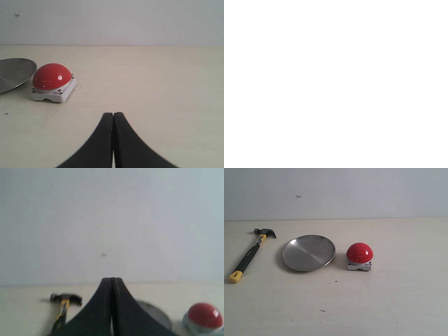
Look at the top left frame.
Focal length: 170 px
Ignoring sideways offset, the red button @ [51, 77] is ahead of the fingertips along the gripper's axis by 27 cm.
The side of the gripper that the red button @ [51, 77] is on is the left.
